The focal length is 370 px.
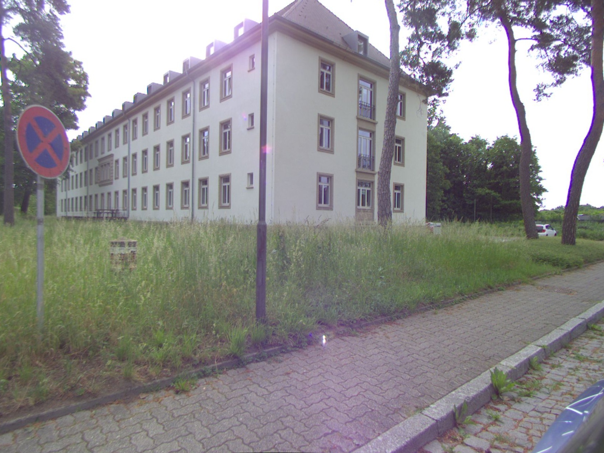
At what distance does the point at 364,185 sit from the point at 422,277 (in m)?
19.9

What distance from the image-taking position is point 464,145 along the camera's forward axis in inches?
2805

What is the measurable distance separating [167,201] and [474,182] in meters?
57.3

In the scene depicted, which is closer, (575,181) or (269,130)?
(269,130)

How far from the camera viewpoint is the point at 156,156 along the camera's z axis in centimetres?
3380

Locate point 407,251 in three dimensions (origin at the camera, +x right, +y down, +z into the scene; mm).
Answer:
(2058, 465, 7542)

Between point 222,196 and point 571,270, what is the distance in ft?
63.7

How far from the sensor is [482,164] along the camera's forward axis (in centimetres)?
6876

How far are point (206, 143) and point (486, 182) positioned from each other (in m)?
57.5

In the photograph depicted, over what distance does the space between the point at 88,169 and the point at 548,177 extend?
74.5 meters

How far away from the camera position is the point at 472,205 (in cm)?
7051

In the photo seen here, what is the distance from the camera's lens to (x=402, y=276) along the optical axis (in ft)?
23.2

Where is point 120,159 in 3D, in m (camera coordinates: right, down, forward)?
(-20.20, -7.18, 40.42)

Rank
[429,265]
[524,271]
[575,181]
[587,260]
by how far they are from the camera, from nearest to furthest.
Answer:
[429,265], [524,271], [587,260], [575,181]

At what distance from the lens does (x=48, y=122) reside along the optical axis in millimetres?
3179

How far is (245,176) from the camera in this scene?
2299 centimetres

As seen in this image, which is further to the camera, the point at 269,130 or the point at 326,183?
the point at 326,183

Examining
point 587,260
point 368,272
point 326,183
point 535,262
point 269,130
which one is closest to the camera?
point 269,130

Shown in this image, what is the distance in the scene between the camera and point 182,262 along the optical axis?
4.48 metres

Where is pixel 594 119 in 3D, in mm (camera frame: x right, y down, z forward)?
(11800, -4160, 15968)

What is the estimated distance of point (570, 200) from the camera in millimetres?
16943

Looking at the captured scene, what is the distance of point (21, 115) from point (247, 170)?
20066 millimetres

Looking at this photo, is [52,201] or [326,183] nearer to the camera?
[326,183]
